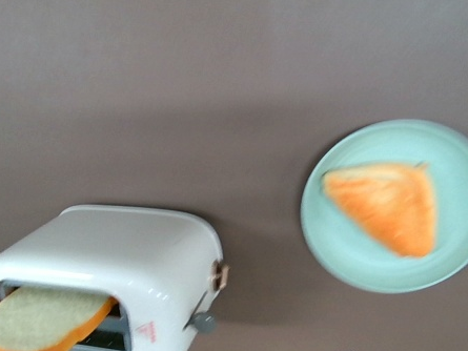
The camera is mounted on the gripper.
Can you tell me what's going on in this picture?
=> A white toaster with a slice of bread poking out of it sits on a plain brownish-grey surface, near a pale green plate holding a triangular golden-brown piece of food that looks like toast.
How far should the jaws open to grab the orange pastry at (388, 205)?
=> Width-wise, the orange pastry at (388, 205) comes in at 102 millimetres.
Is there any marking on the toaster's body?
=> Yes, there is a small reddish printed marking near its slot.
